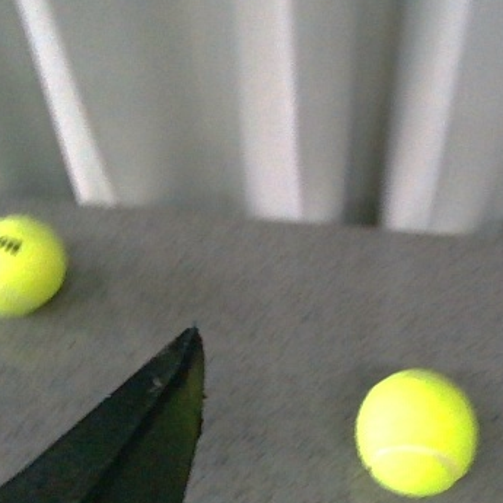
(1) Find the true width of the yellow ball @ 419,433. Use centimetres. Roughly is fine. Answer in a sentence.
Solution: Edge to edge, the yellow ball @ 419,433 spans 7 cm.
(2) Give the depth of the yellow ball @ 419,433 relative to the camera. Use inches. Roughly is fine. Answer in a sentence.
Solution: The z-distance from the camera to the yellow ball @ 419,433 is 12 in.
